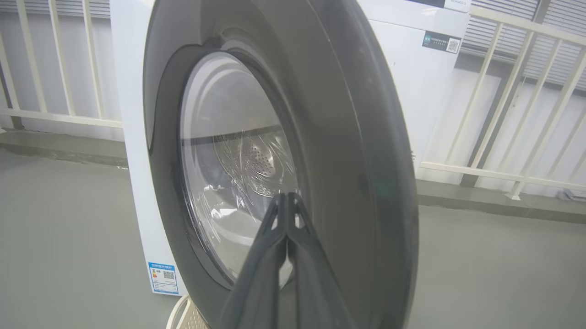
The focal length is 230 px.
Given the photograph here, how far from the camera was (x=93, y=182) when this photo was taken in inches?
41.89

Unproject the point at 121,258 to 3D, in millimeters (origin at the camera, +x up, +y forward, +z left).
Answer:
(-311, 693, 537)

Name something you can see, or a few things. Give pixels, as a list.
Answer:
- washing machine door [348,137]

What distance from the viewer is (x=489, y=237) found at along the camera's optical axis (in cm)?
101.4

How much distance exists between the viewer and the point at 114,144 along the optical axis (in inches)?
48.79

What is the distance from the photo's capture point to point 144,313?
0.551 m

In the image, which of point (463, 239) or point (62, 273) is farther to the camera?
point (463, 239)

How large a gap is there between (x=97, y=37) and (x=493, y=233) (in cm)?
206.5

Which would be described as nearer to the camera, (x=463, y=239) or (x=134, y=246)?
(x=134, y=246)

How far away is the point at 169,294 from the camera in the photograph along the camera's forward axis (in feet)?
1.969

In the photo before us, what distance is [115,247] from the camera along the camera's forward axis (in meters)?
0.726

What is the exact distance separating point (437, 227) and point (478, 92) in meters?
0.738

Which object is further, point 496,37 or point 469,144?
point 469,144

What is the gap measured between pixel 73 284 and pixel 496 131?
190.2 cm

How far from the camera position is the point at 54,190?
0.963m

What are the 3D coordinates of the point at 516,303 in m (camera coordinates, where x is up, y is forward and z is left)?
(-0.464, 0.681, -0.720)

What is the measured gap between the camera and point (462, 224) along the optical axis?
1.099 m

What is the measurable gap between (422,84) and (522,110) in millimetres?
1260
